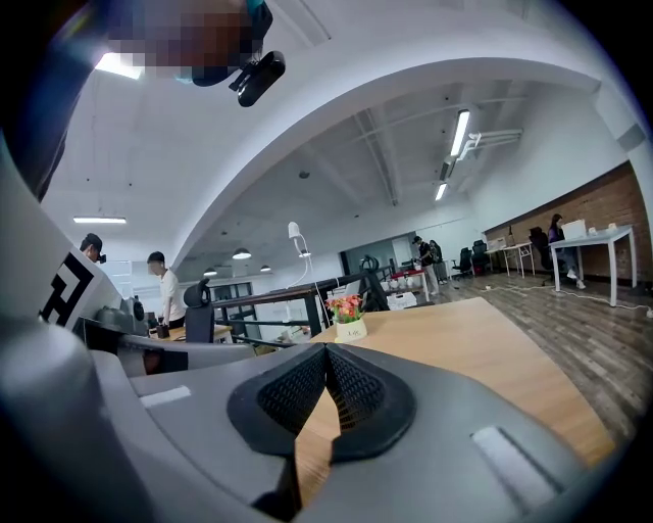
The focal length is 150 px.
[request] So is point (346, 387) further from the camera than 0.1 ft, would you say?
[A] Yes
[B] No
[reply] A
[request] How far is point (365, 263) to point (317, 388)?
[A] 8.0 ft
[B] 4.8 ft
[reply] B
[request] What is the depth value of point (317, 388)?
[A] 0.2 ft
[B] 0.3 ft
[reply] B
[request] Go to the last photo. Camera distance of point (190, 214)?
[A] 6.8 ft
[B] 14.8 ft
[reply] A
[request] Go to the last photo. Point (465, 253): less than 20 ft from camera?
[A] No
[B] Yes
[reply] B
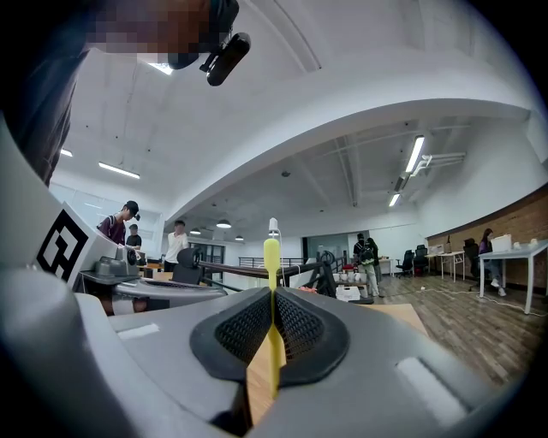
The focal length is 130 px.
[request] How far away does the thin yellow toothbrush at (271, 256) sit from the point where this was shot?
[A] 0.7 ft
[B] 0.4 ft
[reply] B
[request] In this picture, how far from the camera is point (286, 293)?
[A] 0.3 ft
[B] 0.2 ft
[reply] A
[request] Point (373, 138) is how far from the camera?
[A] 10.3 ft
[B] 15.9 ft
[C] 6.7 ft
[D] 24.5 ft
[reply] C
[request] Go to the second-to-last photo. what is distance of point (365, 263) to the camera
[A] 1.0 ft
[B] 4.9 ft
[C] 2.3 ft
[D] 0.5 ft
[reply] B
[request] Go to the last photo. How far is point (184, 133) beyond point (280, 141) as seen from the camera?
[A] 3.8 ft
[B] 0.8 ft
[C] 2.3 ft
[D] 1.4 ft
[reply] C
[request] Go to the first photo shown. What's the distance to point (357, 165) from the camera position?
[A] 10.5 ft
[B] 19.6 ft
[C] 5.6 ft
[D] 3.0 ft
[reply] A
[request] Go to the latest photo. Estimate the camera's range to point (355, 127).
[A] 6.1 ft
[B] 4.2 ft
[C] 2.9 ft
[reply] C
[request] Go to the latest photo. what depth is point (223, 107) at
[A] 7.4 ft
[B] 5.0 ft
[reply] B
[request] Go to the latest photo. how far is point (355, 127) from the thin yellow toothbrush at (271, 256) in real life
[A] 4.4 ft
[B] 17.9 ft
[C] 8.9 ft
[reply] A
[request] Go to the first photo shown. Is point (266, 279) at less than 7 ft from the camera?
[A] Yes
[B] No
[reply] B
